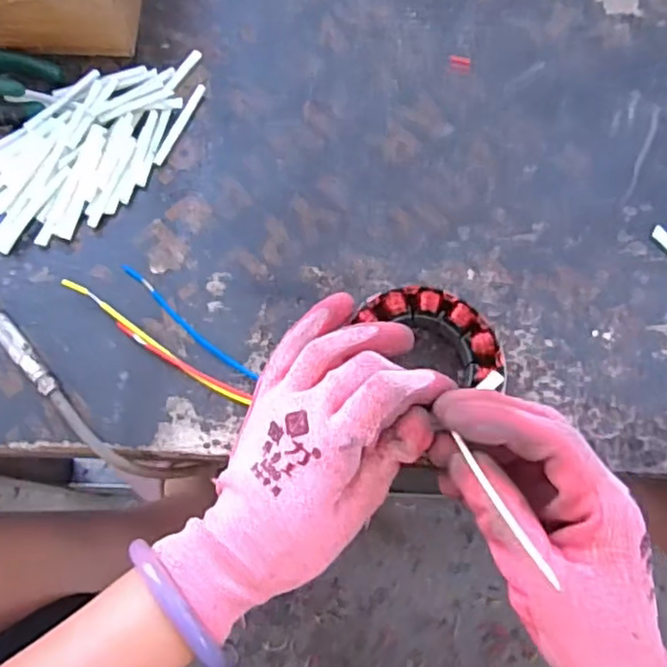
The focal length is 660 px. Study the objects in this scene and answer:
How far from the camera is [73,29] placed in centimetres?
39.9

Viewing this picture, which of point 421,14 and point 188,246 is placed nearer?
point 188,246

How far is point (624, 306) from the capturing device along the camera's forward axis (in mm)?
393

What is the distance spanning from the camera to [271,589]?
310 mm

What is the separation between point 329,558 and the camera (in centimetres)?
31.4

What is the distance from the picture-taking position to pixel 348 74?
43.6cm

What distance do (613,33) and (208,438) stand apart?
0.385 metres

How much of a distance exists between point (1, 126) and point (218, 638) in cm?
33.3

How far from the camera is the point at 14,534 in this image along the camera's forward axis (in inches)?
18.05

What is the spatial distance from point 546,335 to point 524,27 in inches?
8.88

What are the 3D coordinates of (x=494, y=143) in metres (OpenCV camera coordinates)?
(0.103, -0.127, 0.426)

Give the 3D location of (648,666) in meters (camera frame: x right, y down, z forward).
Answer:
(0.124, 0.131, 0.286)

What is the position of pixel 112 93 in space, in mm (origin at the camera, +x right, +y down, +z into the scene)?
(-145, -158, 407)

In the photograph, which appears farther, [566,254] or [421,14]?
[421,14]

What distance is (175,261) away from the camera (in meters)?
0.391

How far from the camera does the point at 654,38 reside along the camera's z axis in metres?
0.456

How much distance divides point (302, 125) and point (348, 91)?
4.1cm

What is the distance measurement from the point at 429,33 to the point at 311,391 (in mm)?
281

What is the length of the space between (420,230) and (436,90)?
106 millimetres

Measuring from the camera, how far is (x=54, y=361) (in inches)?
14.47
